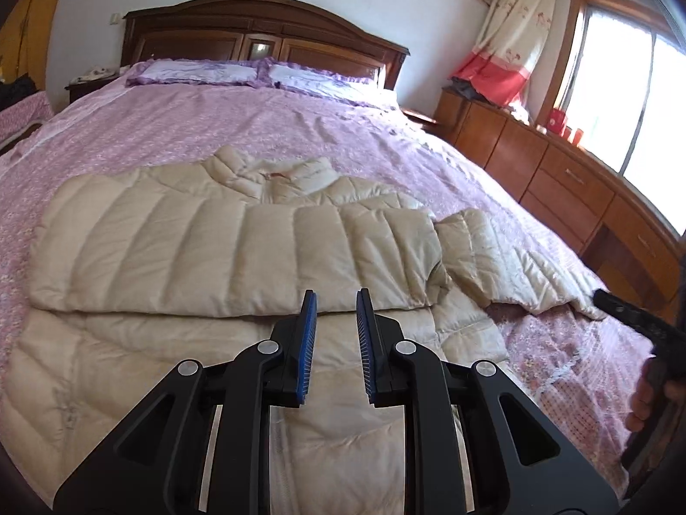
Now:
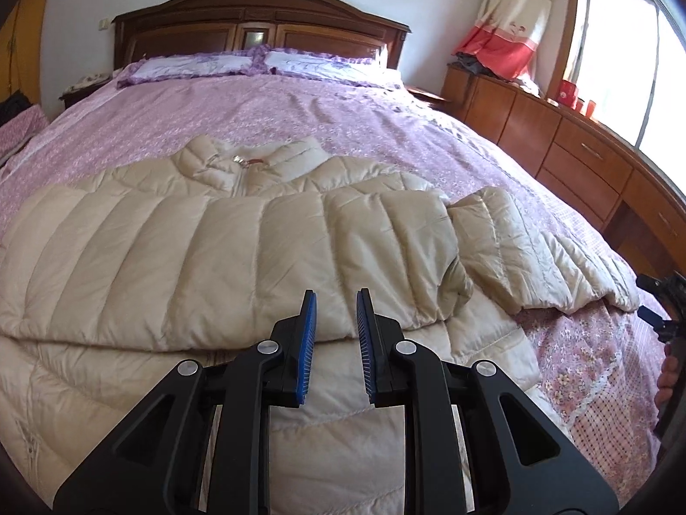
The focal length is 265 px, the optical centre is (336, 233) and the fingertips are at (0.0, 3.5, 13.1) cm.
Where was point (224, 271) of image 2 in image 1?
[273, 259]
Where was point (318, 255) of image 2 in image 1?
[341, 252]
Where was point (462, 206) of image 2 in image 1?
[446, 223]
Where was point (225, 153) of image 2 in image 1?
[250, 165]
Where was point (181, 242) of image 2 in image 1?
[230, 236]
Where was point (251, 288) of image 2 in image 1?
[293, 272]
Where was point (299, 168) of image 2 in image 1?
[316, 184]
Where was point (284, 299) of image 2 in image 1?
[319, 280]
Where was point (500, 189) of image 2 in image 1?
[479, 211]
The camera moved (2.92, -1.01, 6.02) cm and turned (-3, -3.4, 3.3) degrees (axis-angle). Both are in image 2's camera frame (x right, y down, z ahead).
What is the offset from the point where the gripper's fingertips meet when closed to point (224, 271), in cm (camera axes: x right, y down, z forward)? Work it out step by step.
Match in image 1: (273, 259)
Lens distortion: too large to triangulate
Depth ≈ 14.5 cm
Right of the camera ≈ -6.6 cm
Down from the camera ≈ 2.3 cm
From the fingertips = (right, down, depth) - fingertips = (-6.6, 2.3, 14.5) - (0.0, 3.5, 13.1) = (-6.6, -1.2, 1.4) cm
Would closing now pinch that exact spot? no
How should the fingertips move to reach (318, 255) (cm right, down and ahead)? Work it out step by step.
Match in image 1: (341, 252)
Lens distortion: small
Corrected for the turn = (341, 252) rotated by (3, 3.4, -3.3) degrees = (357, 237)
Parallax in x = 357 - 318 = 39 px
Pixels from centre = 357 - 336 = 21 px
Depth = (focal length × move right - pixels from centre × move ahead) / parallax = (265 × 2.92 - 21 × 6.02) / 39 = (773.8 - 126.42) / 39 = 647.38 / 39 = 16.6 cm
Right of the camera = (x - centre x) × depth / focal length = (318 - 336) × 16.6 / 265 = -1.1 cm
Down from the camera = (y - centre y) × depth / focal length = (255 - 233) × 16.6 / 265 = 1.4 cm
From the fingertips = (right, down, depth) - fingertips = (-1.1, 1.4, 16.6) - (0.0, 3.5, 13.1) = (-1.1, -2.1, 3.5) cm
Would closing now pinch that exact spot? no
